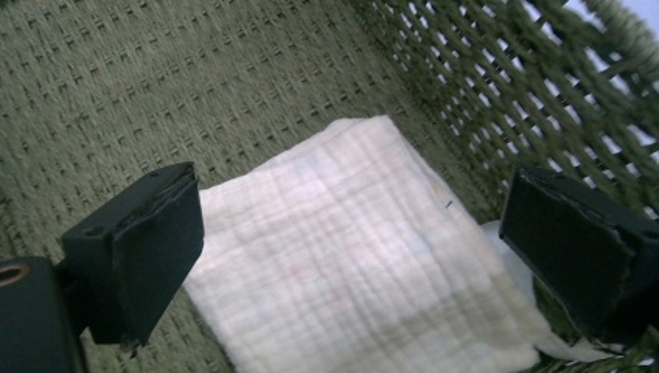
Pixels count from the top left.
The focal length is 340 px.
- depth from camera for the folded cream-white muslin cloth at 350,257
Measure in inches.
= 7
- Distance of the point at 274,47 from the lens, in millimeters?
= 224
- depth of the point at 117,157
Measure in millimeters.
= 205
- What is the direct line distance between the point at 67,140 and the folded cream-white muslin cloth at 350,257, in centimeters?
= 19
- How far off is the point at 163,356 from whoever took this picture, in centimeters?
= 18
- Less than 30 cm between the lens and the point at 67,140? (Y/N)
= Y.
